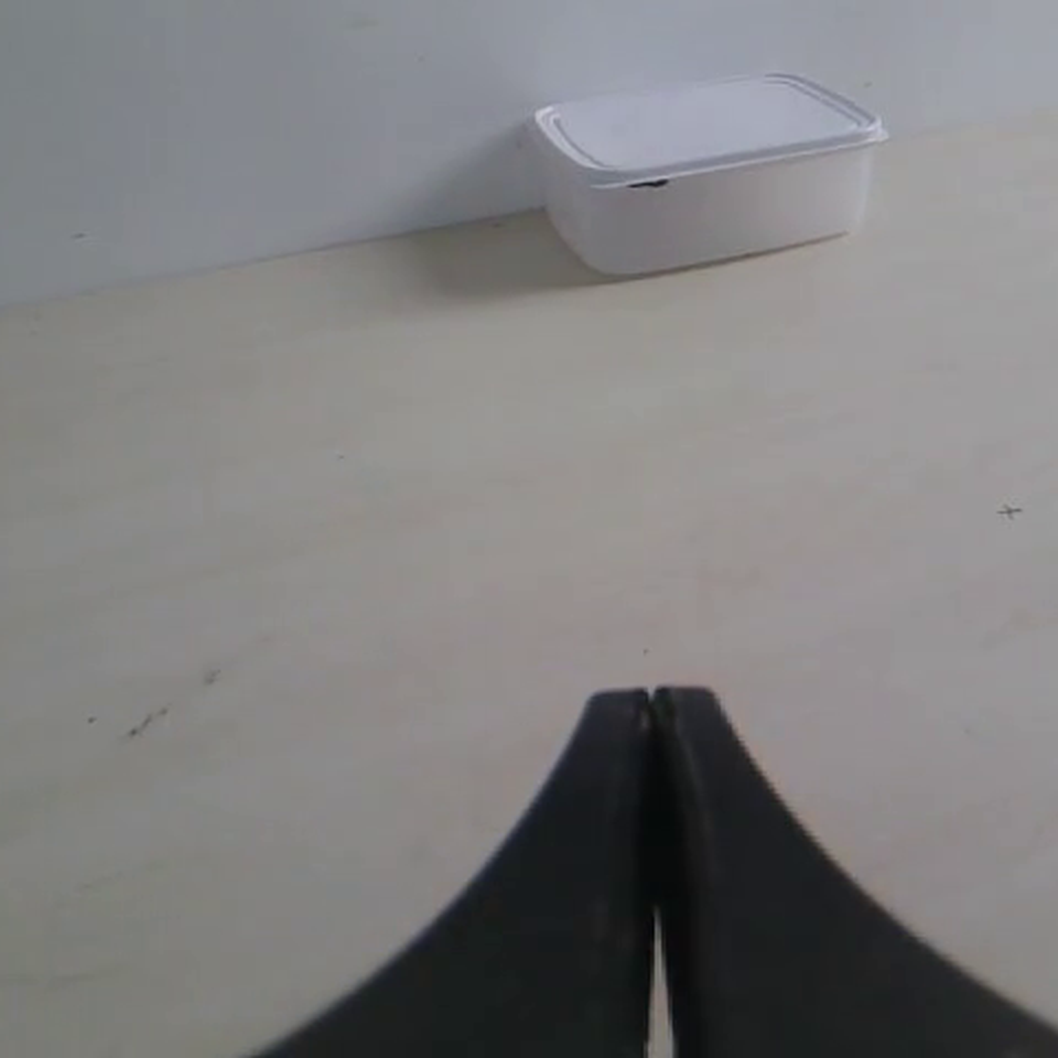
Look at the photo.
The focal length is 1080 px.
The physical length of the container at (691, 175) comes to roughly 7.5 in.
